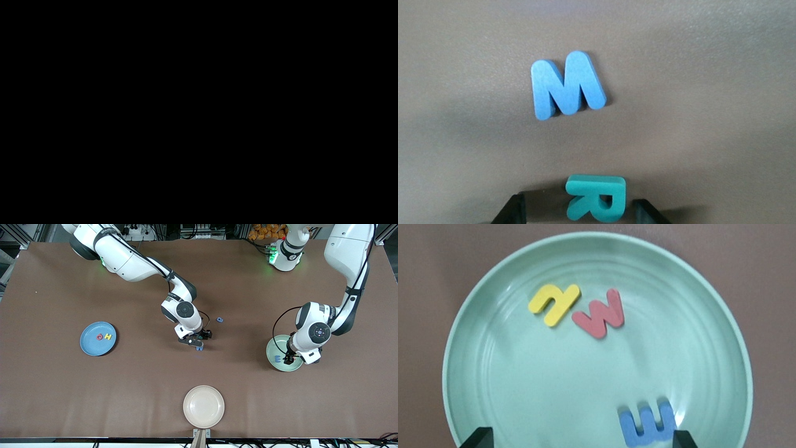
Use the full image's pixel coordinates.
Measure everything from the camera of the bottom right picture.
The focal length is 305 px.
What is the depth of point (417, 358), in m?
0.236
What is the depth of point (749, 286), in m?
0.201
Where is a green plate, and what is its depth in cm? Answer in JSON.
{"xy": [546, 397], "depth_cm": 21.9}
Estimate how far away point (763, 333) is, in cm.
20.2
